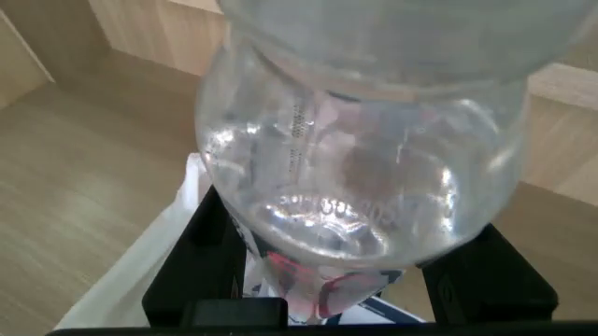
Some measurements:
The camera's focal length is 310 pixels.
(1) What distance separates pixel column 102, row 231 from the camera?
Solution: 0.402 meters
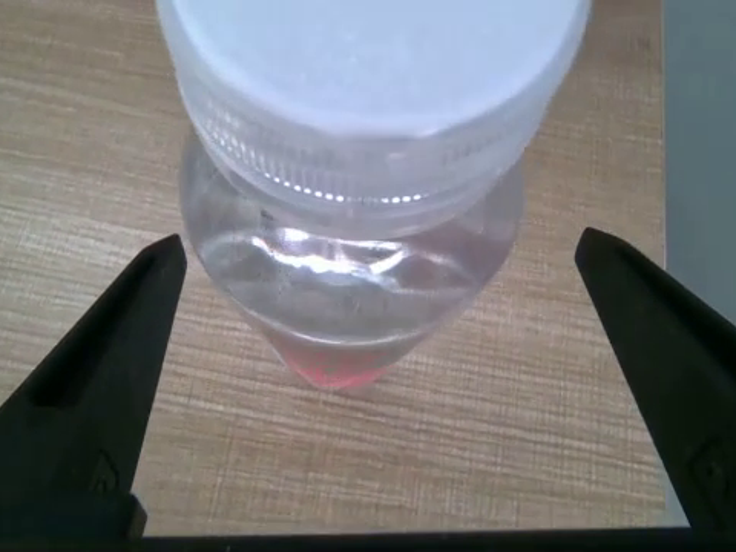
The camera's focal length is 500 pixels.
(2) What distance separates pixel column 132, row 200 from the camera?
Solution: 0.236 meters
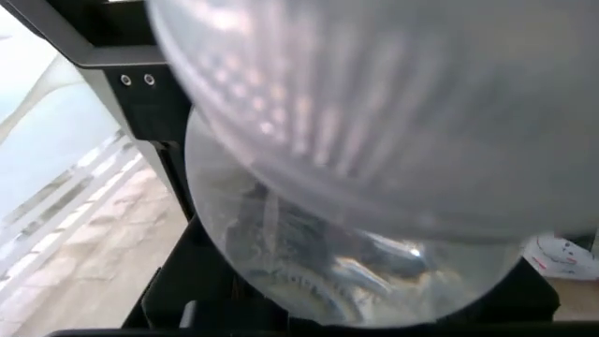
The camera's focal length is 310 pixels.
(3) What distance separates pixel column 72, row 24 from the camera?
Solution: 0.210 meters
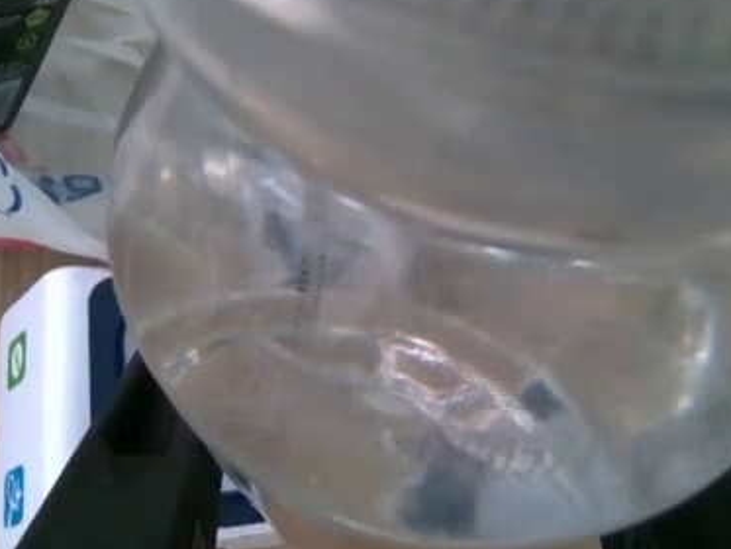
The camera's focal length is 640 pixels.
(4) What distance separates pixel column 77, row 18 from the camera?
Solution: 0.302 meters
